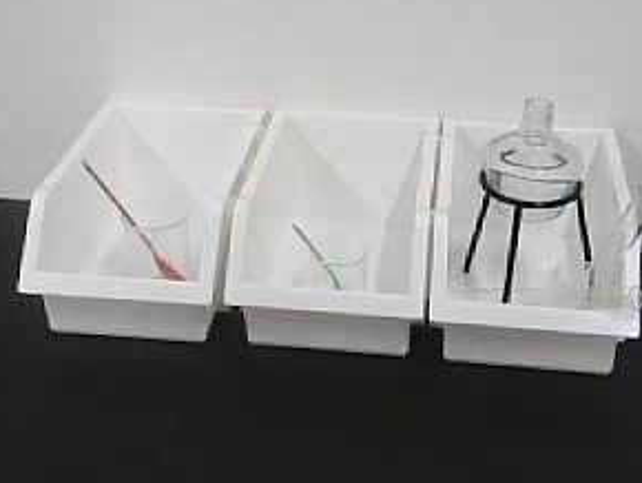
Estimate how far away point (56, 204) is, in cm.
88.0
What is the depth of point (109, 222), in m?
1.01
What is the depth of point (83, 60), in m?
1.02
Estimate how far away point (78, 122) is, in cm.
104.9
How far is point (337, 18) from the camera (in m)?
0.97
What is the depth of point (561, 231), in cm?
101.1
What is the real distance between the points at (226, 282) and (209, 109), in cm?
22.0
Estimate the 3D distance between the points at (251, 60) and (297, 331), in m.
0.27
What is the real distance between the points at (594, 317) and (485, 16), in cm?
28.9
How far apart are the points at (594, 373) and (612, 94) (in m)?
0.26
